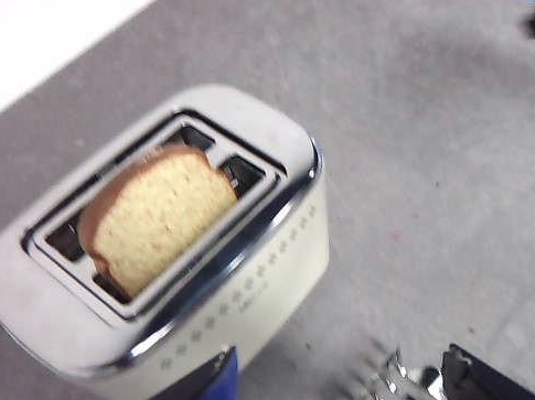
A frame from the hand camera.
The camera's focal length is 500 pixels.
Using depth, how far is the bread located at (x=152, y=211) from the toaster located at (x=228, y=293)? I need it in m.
0.077 m
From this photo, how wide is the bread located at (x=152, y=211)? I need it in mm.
68 mm
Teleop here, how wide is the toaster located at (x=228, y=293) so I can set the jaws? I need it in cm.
24.7 cm
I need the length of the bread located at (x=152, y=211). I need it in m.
0.101 m
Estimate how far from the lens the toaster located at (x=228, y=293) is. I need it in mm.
360 mm
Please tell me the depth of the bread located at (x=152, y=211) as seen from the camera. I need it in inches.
13.1 in
